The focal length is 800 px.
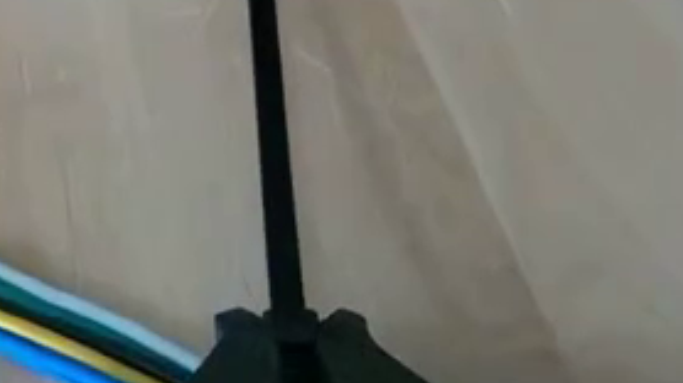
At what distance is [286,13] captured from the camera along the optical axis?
0.136 metres

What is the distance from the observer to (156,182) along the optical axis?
0.124 metres

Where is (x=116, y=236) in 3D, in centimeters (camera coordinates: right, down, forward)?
(-3.5, 0.7, 12.1)

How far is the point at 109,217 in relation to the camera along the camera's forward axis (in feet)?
0.400

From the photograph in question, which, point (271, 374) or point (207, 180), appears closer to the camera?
point (271, 374)

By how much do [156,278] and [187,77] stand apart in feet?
0.117

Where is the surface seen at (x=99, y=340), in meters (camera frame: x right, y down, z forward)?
(-0.035, 0.022, 0.112)

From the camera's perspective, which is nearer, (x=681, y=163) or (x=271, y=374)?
(x=271, y=374)

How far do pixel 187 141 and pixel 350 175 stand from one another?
0.027 meters

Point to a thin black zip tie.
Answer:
(261, 60)

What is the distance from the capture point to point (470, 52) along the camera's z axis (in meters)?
0.129

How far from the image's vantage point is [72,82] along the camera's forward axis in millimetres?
133

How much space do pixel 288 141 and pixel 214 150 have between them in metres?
0.012

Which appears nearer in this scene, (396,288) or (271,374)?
(271,374)

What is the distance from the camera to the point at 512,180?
0.120 meters

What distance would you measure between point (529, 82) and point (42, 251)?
0.260 ft

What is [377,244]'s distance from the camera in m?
0.117

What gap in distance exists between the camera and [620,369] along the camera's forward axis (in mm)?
108
